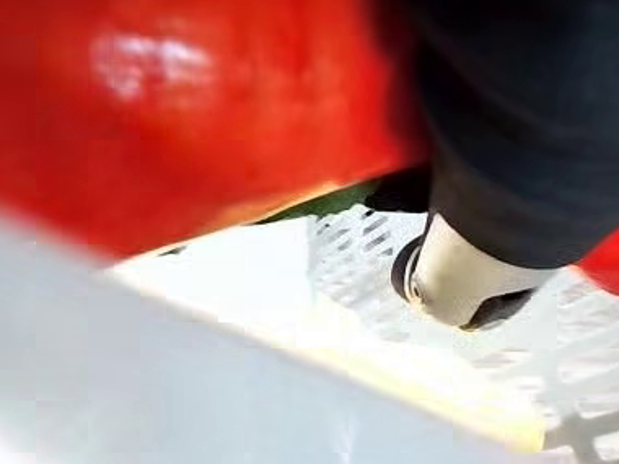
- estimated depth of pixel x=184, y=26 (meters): 0.09
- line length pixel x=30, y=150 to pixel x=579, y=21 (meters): 0.10
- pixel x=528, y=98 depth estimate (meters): 0.09
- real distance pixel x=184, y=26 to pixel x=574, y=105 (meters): 0.07
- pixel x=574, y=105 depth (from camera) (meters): 0.08
